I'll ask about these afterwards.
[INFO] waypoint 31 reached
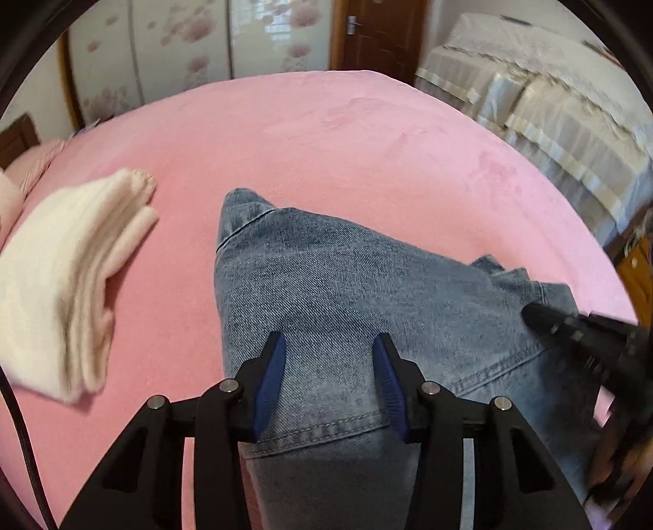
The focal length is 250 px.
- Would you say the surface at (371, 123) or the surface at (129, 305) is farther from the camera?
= surface at (371, 123)
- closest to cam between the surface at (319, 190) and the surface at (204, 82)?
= surface at (319, 190)
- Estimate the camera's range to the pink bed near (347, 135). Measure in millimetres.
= 369
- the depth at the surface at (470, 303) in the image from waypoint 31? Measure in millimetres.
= 159
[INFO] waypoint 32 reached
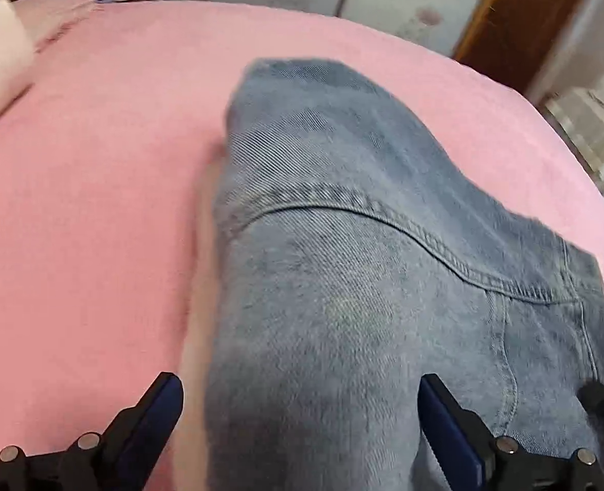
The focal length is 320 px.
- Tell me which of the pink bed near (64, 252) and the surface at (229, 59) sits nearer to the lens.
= pink bed near (64, 252)
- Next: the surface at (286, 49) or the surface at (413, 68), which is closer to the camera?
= surface at (286, 49)
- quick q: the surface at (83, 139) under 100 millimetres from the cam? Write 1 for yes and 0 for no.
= 0
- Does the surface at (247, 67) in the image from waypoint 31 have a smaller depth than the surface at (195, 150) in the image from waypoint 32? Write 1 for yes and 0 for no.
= 0
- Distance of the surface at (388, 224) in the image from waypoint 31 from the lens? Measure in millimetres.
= 237
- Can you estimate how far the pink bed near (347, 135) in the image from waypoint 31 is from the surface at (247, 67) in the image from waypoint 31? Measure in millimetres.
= 1589
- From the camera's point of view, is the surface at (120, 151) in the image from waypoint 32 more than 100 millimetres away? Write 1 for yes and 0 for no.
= 1
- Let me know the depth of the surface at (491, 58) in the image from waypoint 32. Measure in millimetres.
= 1917
